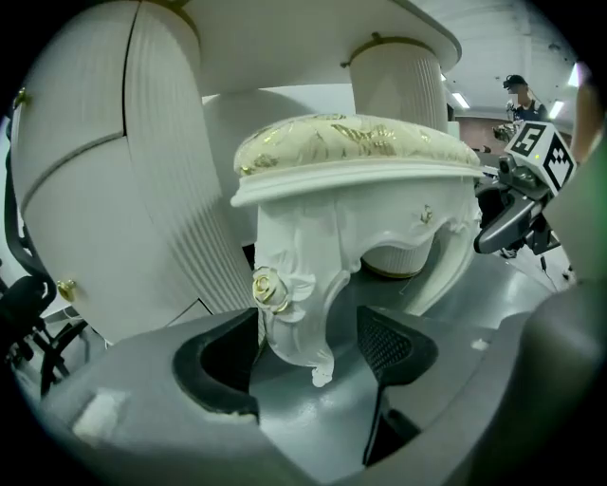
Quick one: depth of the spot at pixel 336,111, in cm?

The camera is 56.0 cm from the spot at pixel 336,111.

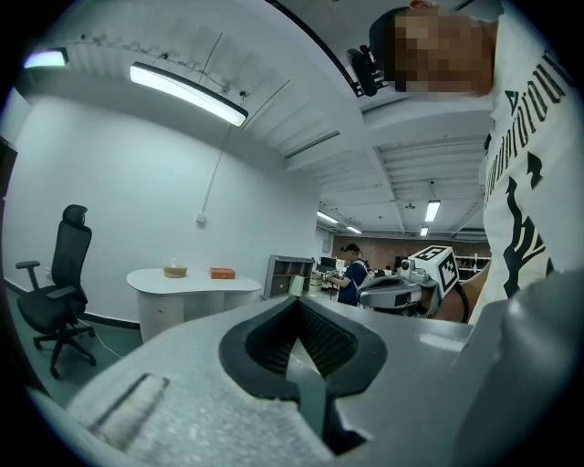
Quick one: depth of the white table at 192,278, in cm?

The camera is 106.6 cm from the white table at 192,278.

